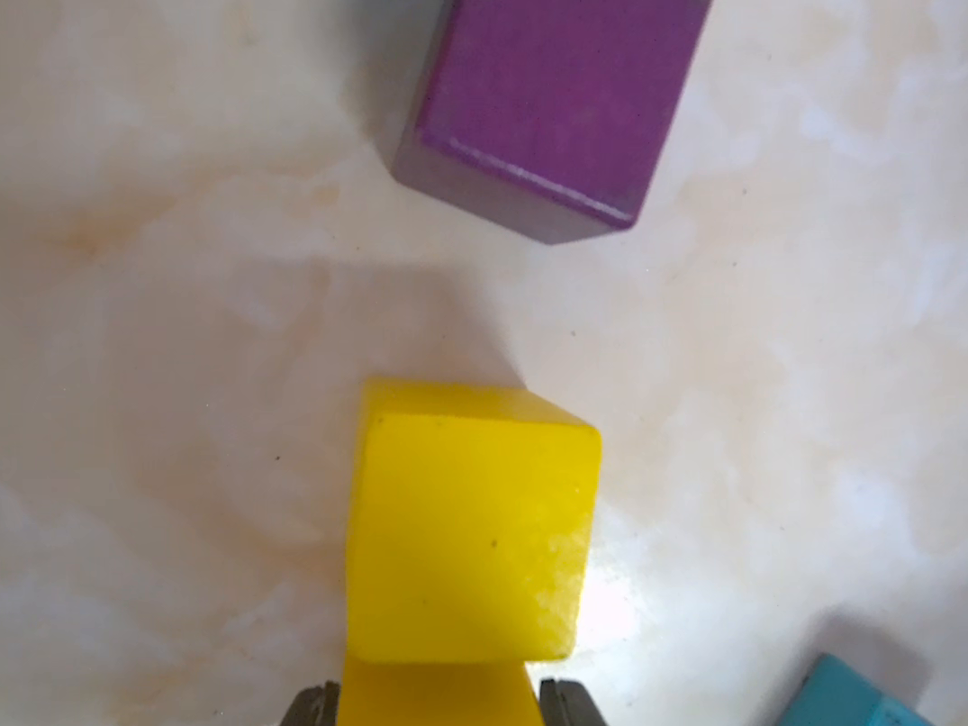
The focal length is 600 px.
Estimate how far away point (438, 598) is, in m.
0.076
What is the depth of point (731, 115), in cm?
10.5
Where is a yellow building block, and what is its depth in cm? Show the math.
Location: (476, 475)
Edge pixels: (350, 516), (588, 540)
Apparent span = √((588 − 350)² + (540 − 516)²) = 239 px
Actual span ≈ 3.1 cm
Depth = focal length × actual span / apparent span = 600 × 3.1 / 239 = 7.8 cm
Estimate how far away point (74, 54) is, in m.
0.087
